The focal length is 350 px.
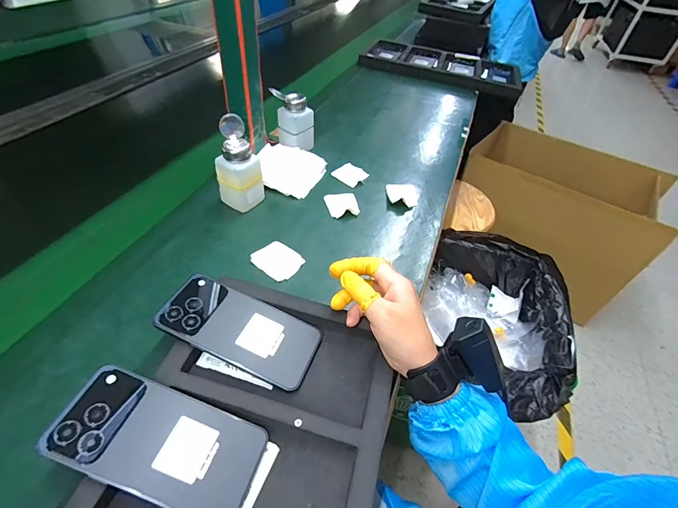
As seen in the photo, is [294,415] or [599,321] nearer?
[294,415]

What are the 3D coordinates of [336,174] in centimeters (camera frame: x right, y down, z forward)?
(-0.5, -14.4, 62.8)

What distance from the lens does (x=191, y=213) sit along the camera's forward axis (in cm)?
52.5

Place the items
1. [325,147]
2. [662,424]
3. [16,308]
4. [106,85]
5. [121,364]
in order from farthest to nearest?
[662,424]
[106,85]
[325,147]
[16,308]
[121,364]

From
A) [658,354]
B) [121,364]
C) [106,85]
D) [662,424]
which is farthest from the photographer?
[658,354]

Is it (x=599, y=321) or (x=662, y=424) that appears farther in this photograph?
(x=599, y=321)

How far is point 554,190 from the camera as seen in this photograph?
44.56 inches

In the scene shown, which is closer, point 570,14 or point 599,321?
point 570,14

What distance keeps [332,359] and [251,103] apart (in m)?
0.418

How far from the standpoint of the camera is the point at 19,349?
0.363m

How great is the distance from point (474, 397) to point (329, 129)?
1.933ft

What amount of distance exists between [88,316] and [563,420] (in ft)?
4.075

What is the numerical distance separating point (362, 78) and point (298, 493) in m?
0.936

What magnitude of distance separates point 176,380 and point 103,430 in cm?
6.3

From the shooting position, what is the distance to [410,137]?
0.735 metres

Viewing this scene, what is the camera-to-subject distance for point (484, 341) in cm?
30.7

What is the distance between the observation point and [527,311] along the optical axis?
70.9 centimetres

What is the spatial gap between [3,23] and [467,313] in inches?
85.24

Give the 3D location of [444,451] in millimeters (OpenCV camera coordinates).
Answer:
(96, 181, 316)

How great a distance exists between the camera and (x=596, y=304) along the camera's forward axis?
48.11 inches

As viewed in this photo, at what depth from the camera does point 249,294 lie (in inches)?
15.63

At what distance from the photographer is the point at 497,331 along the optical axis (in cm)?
69.6

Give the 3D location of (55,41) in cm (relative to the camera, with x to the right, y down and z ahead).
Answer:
(-90.4, -67.8, 109.8)
